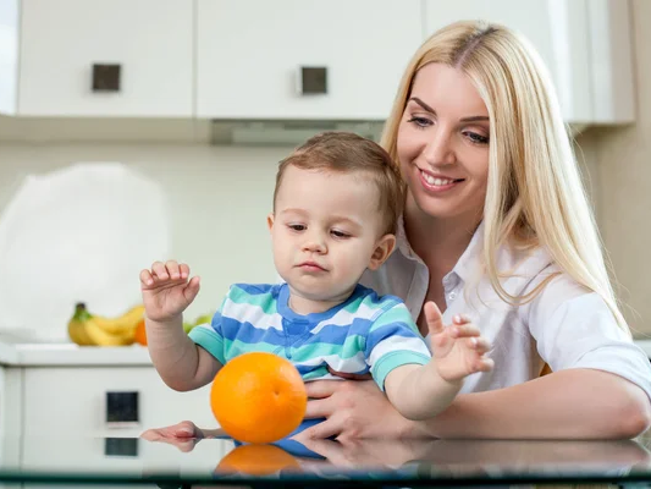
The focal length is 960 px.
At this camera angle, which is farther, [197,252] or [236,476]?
[197,252]

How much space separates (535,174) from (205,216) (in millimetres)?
2003

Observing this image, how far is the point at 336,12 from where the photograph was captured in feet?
9.93

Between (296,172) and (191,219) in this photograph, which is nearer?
(296,172)

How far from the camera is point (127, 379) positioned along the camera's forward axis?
8.69ft

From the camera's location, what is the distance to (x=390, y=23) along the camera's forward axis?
3.04m

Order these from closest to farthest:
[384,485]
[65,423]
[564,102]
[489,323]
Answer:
[384,485] < [489,323] < [65,423] < [564,102]

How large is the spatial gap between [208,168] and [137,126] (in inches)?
12.7

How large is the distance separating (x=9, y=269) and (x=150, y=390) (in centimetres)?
86

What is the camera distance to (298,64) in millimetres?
2998

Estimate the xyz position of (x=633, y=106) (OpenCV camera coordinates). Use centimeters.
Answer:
(99, -44, 308)

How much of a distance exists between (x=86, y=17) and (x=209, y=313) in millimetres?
1011

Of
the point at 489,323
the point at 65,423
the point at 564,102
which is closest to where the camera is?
the point at 489,323

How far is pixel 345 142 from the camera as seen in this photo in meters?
1.23

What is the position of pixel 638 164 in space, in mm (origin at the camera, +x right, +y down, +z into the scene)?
(1008, -258, 3091)

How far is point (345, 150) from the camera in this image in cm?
120

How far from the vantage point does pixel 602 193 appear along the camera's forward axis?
133 inches

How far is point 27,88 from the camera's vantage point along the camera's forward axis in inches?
115

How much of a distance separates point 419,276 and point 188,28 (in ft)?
5.59

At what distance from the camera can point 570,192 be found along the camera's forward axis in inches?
56.8

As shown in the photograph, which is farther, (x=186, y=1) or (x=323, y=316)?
(x=186, y=1)

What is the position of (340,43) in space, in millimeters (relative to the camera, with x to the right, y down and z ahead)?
(46, -632, 3021)

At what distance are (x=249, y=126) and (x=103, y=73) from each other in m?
0.49
